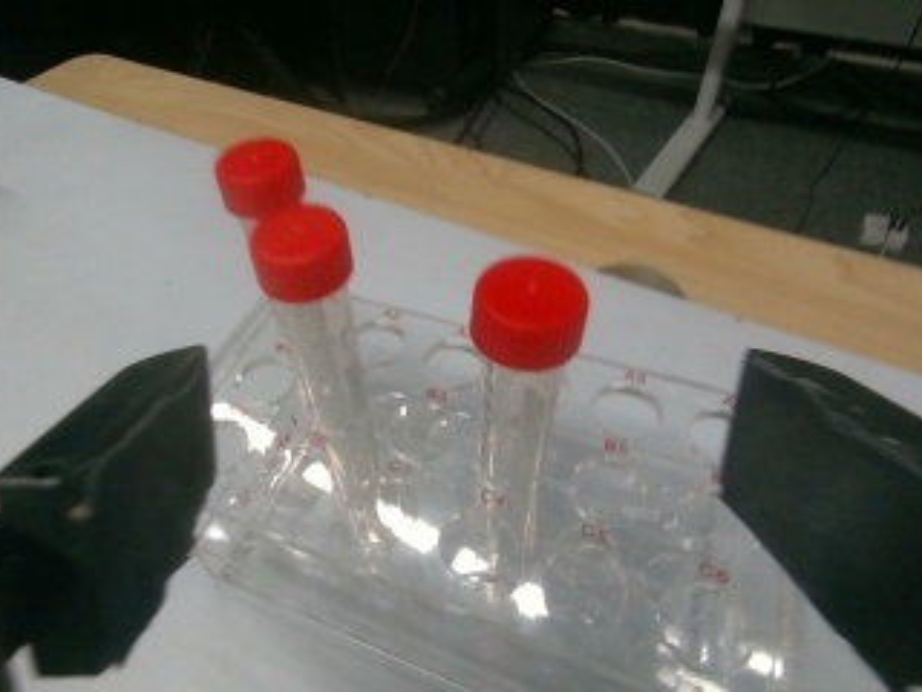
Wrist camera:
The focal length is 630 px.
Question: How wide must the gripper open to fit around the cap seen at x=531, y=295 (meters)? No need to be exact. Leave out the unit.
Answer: 0.02

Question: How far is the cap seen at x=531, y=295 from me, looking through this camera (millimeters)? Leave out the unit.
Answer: 111

